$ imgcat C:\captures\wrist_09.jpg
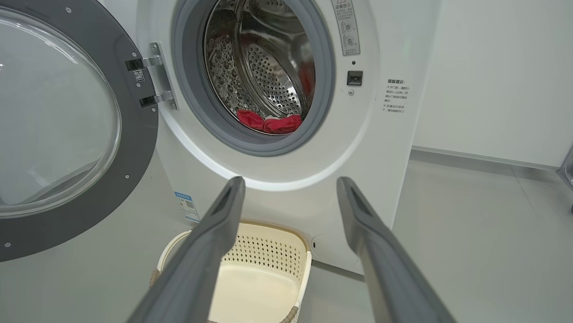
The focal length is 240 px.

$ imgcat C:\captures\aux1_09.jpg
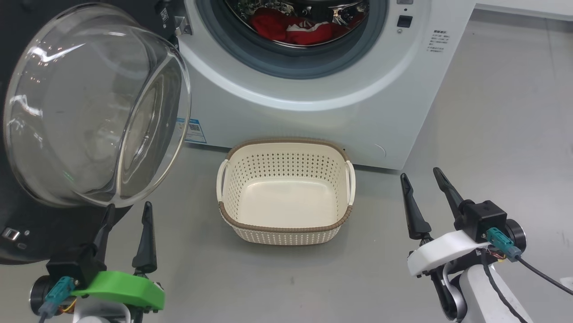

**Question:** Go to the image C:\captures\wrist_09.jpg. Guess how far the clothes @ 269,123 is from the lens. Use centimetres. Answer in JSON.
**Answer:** {"estimate_cm": 54.0}

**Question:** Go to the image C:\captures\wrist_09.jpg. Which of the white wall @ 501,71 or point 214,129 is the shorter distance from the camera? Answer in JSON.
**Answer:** {"estimate": "point 214,129"}

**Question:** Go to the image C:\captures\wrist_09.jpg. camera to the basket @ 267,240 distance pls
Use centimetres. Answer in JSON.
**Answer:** {"estimate_cm": 55.3}

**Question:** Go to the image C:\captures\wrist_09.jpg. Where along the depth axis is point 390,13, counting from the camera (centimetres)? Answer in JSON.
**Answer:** {"estimate_cm": 29.4}

